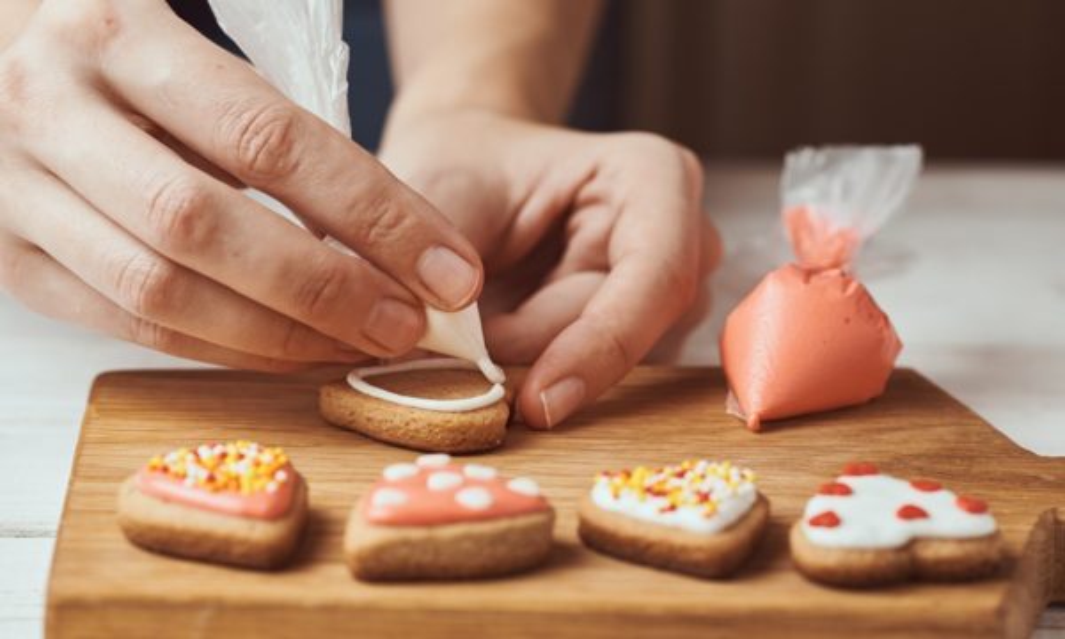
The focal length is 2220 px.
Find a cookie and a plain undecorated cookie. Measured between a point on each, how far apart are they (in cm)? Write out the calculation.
Cookie: pixel (893, 531), depth ≈ 59.7 cm
Plain undecorated cookie: pixel (419, 419), depth ≈ 68.4 cm
Gap in the image plane ≈ 13.4 cm
Depth gap = 68.4 − 59.7 = 8.7 cm
Straight-line distance = √(gap in the image plane² + depth gap²) = √(13.4² + 8.7²) = 16.0 cm
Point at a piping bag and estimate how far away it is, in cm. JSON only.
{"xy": [820, 291], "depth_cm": 74.2}
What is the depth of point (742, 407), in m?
0.733
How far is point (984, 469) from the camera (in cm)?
69.1
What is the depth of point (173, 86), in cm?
67.5
